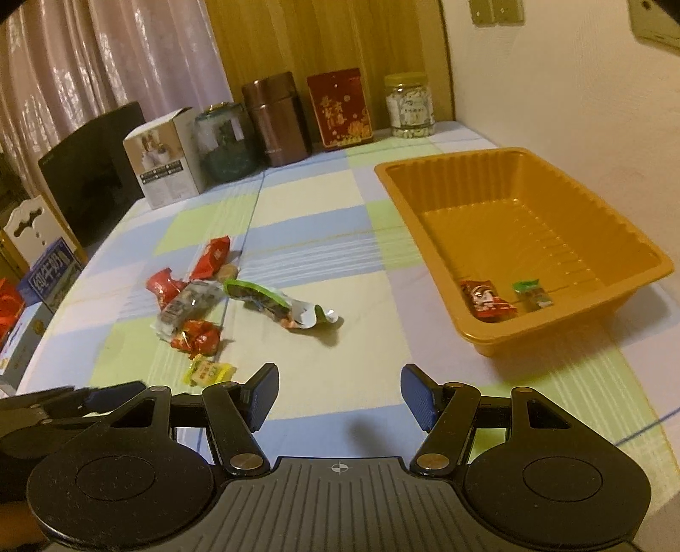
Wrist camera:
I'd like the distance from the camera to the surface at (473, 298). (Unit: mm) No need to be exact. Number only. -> 239
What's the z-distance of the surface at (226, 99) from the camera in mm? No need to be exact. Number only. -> 1212
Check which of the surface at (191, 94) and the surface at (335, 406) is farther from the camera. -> surface at (191, 94)
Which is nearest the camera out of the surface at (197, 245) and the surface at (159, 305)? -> surface at (159, 305)
